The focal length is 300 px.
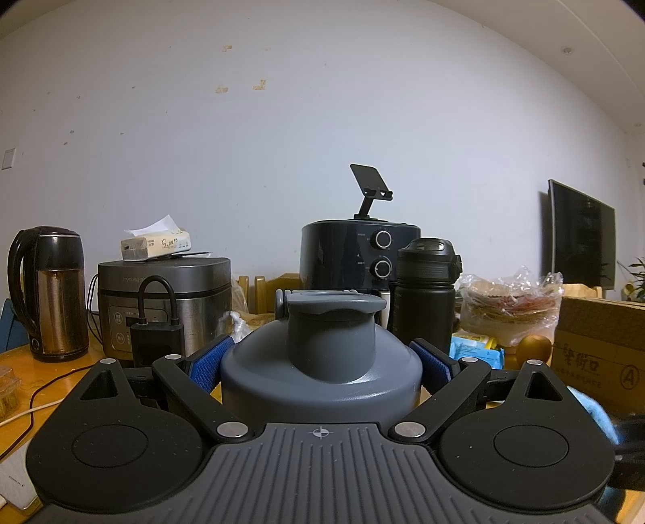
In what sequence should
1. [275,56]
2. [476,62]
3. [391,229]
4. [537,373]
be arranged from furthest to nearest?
[476,62] > [275,56] > [391,229] > [537,373]

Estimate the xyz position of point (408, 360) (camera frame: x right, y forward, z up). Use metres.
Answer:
(0.033, 0.105, -0.033)

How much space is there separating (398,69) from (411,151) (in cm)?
37.9

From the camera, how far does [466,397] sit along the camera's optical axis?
2.86 inches

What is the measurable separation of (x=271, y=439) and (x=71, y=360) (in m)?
0.637

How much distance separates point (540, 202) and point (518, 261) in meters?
0.365

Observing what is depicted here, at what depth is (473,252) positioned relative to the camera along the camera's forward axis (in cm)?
111.5

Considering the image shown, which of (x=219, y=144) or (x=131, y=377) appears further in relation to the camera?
(x=219, y=144)

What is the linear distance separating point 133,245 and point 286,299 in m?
0.499

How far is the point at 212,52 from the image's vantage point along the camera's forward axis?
0.857m

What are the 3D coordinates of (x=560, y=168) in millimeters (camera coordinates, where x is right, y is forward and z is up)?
(1376, 1226, 592)

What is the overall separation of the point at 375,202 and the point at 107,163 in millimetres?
978

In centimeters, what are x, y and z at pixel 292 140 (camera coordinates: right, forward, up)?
(-9.1, 94.7, 44.4)

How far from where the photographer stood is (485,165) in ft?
3.627

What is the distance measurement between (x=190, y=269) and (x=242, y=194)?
545 mm

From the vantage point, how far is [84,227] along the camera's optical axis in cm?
81.7

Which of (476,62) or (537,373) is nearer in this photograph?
(537,373)

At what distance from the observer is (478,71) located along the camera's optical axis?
1081mm

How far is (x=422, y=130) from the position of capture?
1036 mm

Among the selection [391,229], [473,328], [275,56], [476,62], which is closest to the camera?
[391,229]

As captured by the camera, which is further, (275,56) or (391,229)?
(275,56)

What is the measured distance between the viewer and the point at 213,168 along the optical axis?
2.961 ft

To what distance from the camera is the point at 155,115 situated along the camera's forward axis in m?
0.843
